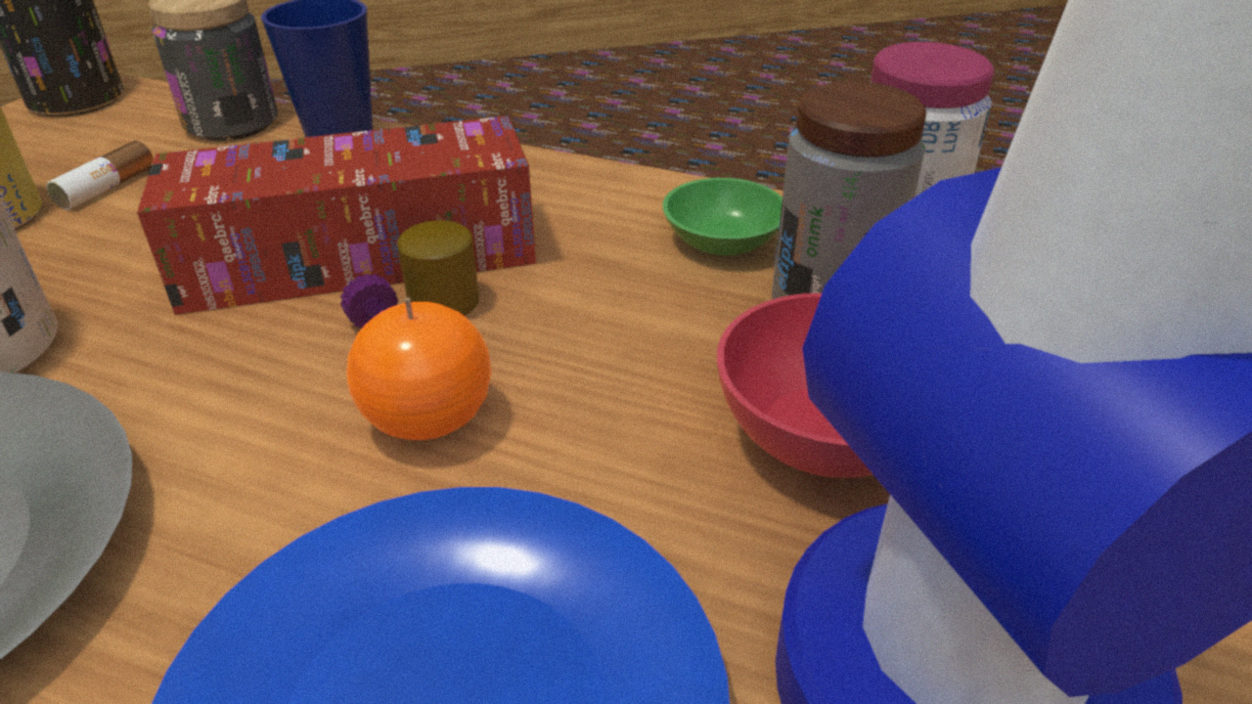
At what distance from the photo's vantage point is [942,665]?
0.271m

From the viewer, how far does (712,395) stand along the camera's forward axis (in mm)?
461

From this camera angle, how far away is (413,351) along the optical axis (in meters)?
0.398

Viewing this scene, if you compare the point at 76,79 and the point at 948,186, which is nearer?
the point at 948,186

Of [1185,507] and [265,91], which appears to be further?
[265,91]

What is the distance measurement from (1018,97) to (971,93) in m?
3.029

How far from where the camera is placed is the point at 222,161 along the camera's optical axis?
0.521 m

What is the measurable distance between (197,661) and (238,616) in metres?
0.021

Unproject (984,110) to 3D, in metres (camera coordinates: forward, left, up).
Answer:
(0.491, -0.192, 0.130)

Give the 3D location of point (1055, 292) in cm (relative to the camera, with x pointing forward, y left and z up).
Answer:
(20.2, -9.5, 1.3)

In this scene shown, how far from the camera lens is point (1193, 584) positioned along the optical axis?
21.2 centimetres

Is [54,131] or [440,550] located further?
[54,131]

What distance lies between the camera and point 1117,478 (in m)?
0.187

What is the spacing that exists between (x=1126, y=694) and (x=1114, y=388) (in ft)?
0.488

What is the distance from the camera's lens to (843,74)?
10.949 ft

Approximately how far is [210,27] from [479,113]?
2.488 metres

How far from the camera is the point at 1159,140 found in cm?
17.8
